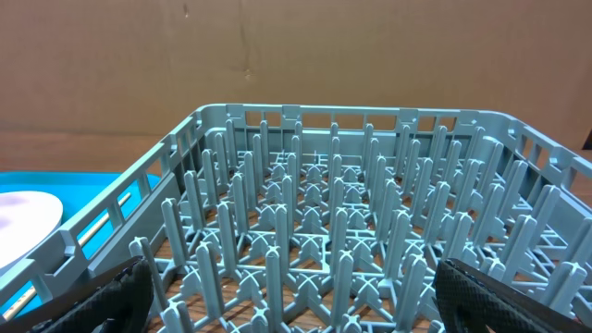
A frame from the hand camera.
How much farther off is pixel x=327, y=129 than pixel x=358, y=305? A rough figure will do.
roughly 23 cm
From the camera's viewpoint, is pixel x=135, y=198 closer in than pixel x=74, y=58?
yes
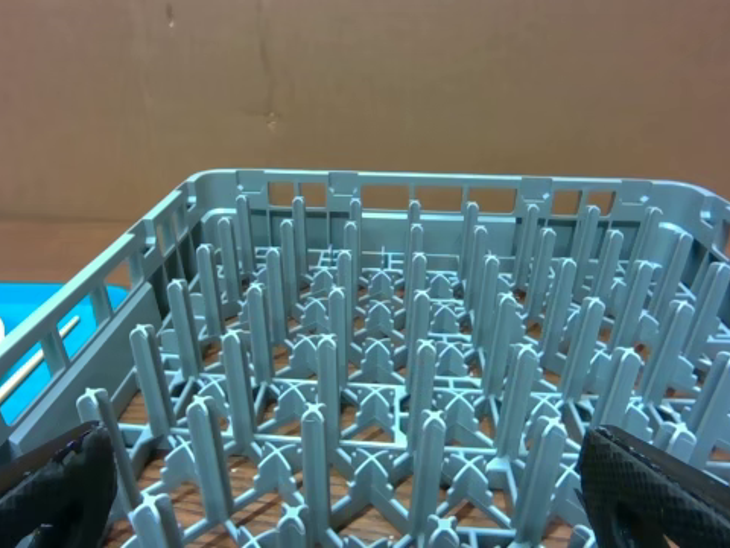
How much farther off is pixel x=530, y=54 than pixel x=11, y=486? A rough figure will do.
roughly 45 cm
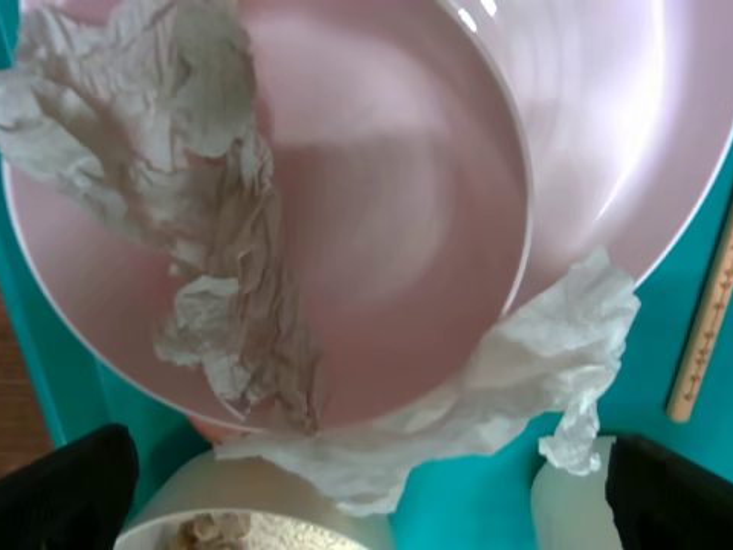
How much farther off is pixel x=32, y=228 than pixel x=61, y=482? A rough figure will do.
roughly 4 cm
